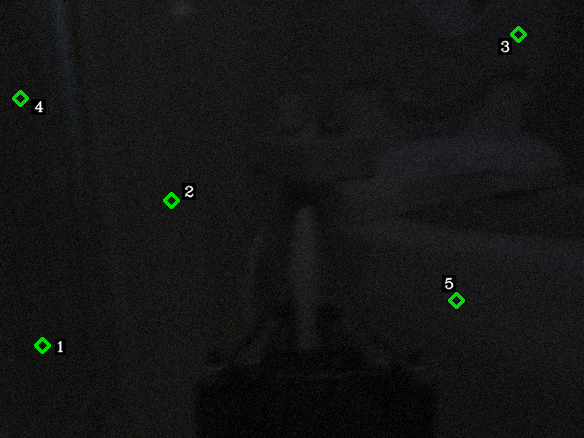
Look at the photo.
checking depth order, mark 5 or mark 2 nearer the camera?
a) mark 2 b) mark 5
b
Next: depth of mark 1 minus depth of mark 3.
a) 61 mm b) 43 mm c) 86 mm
c
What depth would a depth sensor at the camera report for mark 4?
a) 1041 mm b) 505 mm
b
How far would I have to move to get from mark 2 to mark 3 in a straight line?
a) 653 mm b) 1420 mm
a
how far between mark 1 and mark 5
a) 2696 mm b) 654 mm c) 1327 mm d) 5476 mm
b
